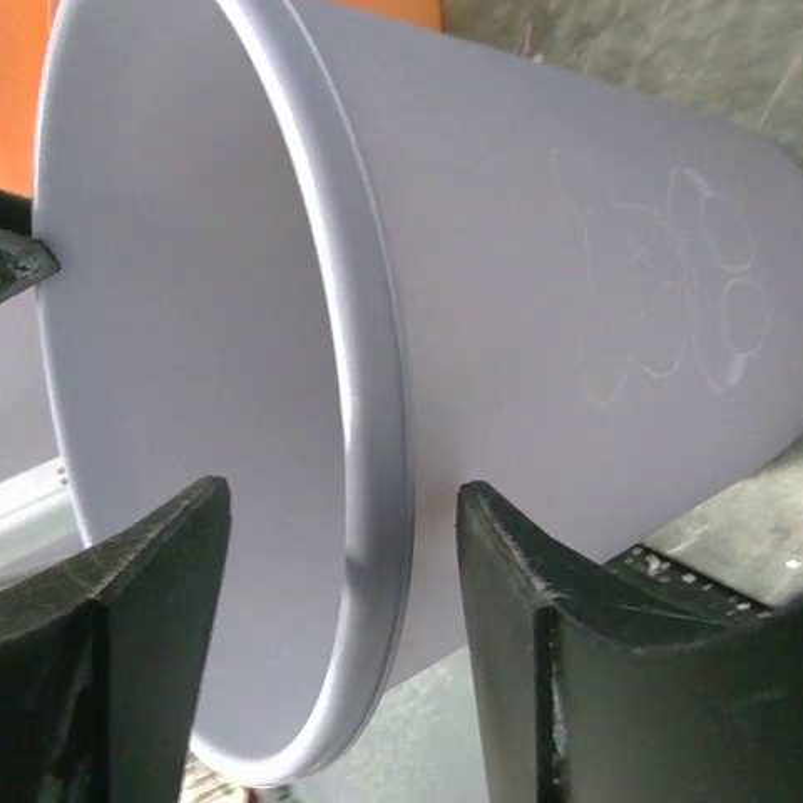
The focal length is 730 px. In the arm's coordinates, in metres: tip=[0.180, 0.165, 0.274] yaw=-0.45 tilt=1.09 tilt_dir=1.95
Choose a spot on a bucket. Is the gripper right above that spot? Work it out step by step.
Bucket: pixel (440, 271)
Going straight down, the gripper lands at: (629, 421)
Offset right in the image ≈ 0.006 m (measured parallel to the ground, though from here the point appears left of the landing spot)
Offset up in the image ≈ 0.044 m
Image right, in the arm's axes = (cos(yaw), sin(yaw)) = (cos(-0.45), sin(-0.45)) = (0.900, -0.435)
Image up, in the arm's axes = (-sin(yaw), cos(yaw)) = (0.435, 0.900)
Move = offset right × image right + offset up × image up = 0.006 × (0.900, -0.435) + 0.044 × (0.435, 0.900) = (0.025, 0.037) m
New position = tip + move = (0.180, 0.165) + (0.025, 0.037) = (0.205, 0.202) m
Length of the move = √(0.025² + 0.037²) = 0.045 m
Lined up (within 0.02 m)? 0.045 ≥ 0.02, so no
